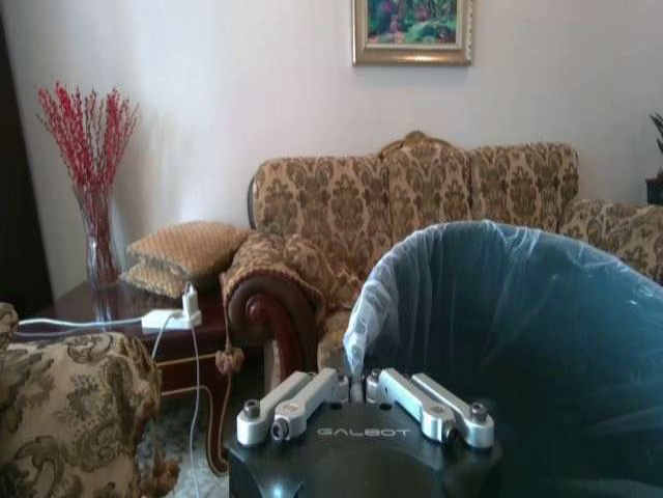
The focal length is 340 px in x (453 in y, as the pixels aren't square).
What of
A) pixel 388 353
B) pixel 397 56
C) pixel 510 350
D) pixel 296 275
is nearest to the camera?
pixel 388 353

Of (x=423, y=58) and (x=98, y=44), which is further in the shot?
(x=423, y=58)

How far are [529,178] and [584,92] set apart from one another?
89.1cm

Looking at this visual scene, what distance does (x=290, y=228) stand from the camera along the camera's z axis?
1.752m

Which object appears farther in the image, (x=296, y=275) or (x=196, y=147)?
(x=196, y=147)

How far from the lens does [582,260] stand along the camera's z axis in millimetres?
226

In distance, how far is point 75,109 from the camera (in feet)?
5.180

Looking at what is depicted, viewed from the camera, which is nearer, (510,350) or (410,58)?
(510,350)

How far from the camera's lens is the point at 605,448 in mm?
224

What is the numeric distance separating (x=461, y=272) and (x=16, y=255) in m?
2.123

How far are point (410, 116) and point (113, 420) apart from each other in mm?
1977

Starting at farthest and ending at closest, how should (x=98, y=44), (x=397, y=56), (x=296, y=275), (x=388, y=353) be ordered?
(x=397, y=56)
(x=98, y=44)
(x=296, y=275)
(x=388, y=353)

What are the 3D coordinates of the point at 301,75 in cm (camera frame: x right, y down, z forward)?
(-19.8, -78.0, 198.9)

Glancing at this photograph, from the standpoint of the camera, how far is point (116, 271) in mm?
1729

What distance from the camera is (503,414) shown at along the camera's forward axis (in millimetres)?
247

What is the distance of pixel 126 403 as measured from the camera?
2.202 ft

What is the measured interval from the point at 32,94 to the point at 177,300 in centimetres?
117.4

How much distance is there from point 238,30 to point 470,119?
4.970ft

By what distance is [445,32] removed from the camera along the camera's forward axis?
213.2cm

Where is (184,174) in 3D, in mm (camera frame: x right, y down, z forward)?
(-861, -328, 1922)

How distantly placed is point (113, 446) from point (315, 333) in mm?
750

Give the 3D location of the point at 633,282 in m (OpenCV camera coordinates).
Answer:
(0.190, 0.015, 0.213)

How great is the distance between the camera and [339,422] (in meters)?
0.132
